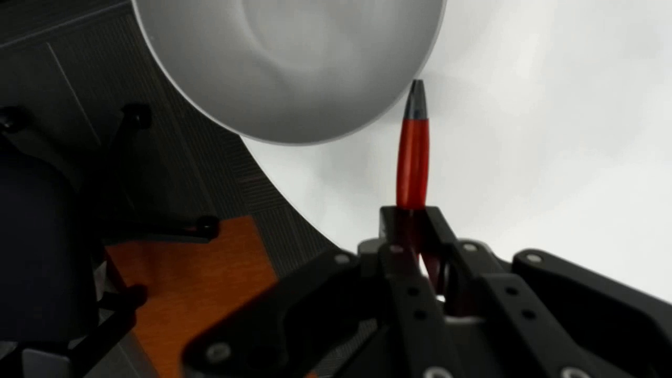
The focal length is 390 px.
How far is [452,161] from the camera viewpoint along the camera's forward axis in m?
0.31

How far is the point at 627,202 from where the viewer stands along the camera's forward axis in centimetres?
31.0

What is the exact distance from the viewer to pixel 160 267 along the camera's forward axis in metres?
1.28

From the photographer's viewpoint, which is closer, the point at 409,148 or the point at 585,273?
the point at 585,273

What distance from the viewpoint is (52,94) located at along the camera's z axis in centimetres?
108.4

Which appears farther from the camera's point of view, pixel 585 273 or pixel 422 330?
pixel 585 273

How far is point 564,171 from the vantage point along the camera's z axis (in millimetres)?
304

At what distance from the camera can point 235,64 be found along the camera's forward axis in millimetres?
264

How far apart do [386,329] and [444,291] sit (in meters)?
0.05

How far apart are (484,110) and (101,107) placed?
1.13m

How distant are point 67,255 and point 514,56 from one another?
80.2 cm

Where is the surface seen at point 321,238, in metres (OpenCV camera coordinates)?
(-0.056, 0.149, 1.196)

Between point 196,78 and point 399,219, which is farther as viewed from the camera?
point 196,78

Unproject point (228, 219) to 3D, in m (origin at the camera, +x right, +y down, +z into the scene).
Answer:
(-0.340, 0.090, 1.188)

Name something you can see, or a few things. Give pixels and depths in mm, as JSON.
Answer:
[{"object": "red pen", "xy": [412, 163], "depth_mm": 163}]

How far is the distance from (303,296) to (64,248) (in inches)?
31.17

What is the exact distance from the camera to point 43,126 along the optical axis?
3.682ft

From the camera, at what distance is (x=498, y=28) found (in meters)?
0.27
